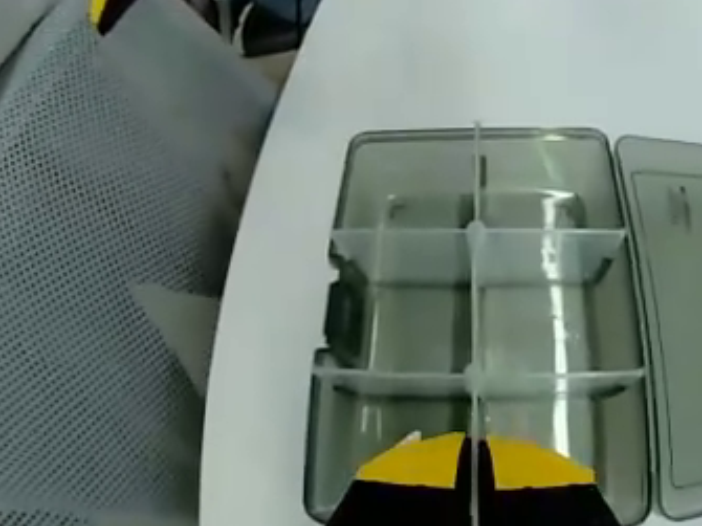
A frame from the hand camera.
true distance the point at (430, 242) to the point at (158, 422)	17 cm
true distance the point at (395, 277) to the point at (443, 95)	13 cm
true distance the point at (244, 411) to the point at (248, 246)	9 cm
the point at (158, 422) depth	21 cm
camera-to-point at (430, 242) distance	17 cm
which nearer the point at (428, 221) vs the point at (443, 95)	the point at (428, 221)
